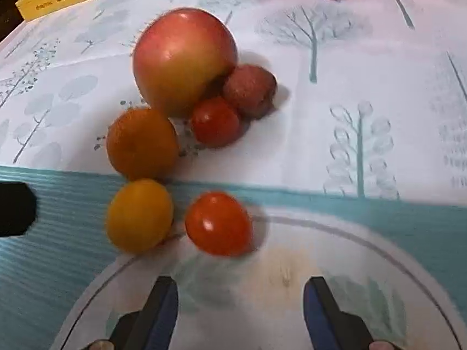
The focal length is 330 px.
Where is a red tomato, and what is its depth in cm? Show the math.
Location: (218, 227)
Edge pixels: (185, 223), (251, 223)
Apparent size = 251 - 185 = 66 px
True size ≈ 2.9 cm
Depth = focal length * true size / apparent size = 330 * 2.9 / 66 = 14.5 cm
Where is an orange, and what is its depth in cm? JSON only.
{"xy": [143, 140], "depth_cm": 16.3}
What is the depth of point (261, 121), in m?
0.199
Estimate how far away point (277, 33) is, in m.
0.255
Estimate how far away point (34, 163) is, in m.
0.221
